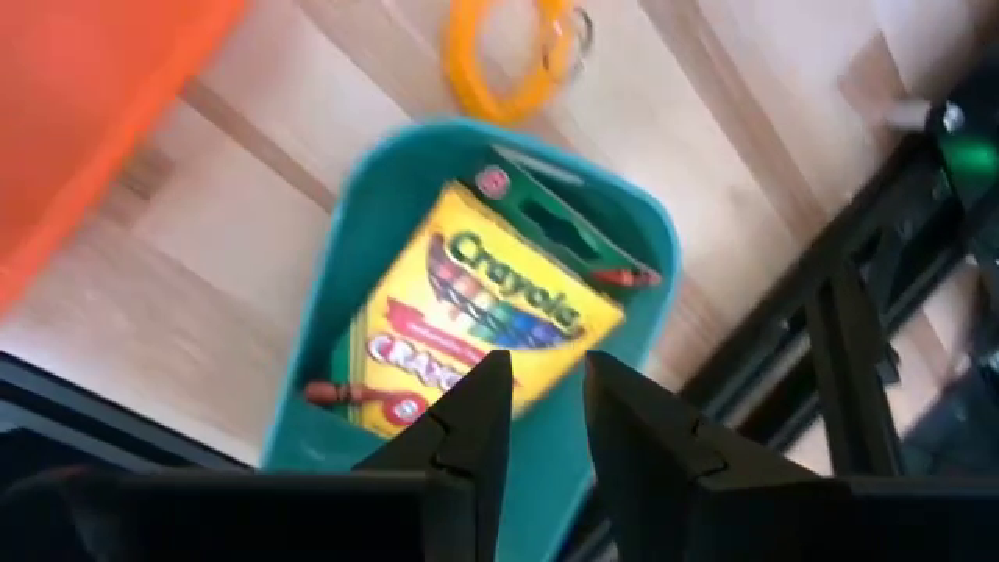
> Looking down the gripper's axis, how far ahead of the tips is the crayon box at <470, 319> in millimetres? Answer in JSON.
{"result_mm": 55}
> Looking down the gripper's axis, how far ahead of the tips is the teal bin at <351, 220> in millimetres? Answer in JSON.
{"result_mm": 72}
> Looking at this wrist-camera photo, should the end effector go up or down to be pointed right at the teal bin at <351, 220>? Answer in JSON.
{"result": "up"}
